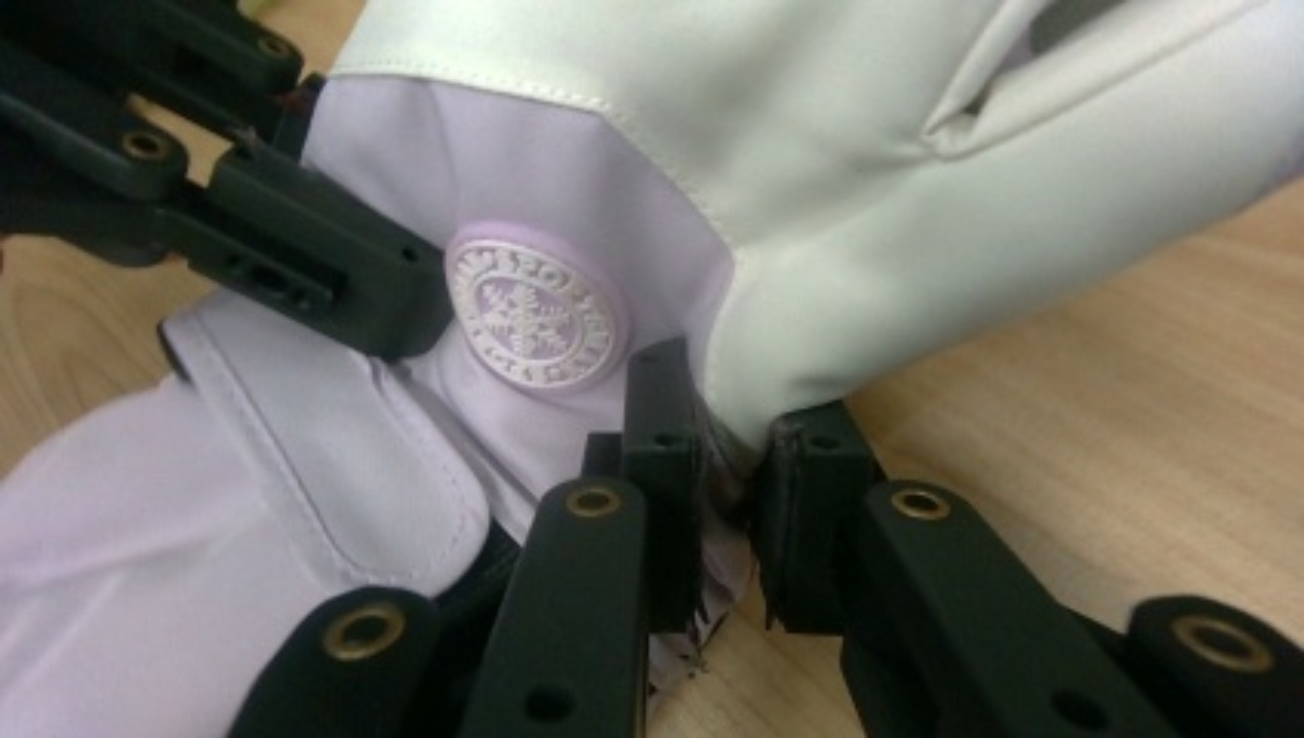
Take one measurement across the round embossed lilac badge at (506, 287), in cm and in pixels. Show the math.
True span ≈ 3.0 cm
Opposite edges: (455, 240), (602, 376)
Span in pixels = √((602 − 455)² + (376 − 240)²) = 200 px
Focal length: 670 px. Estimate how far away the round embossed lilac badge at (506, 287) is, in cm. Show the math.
Depth = focal length × true span ÷ span in pixels = 670 × 3.0 ÷ 200 = 10.1 cm
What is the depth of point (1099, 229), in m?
0.068
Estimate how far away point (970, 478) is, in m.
0.144
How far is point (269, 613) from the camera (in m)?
0.103
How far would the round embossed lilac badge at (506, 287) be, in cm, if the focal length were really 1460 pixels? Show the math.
Depth = focal length × true span ÷ span in pixels = 1460 × 3.0 ÷ 200 = 21.9 cm
